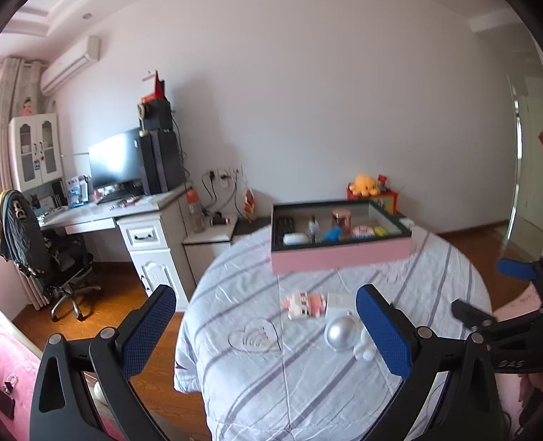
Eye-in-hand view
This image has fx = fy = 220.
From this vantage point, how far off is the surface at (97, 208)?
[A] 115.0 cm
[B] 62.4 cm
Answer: [A]
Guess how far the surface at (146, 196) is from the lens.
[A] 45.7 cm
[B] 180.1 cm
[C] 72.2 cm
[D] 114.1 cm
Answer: [D]
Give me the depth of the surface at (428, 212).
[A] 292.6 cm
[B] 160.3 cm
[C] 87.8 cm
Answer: [B]
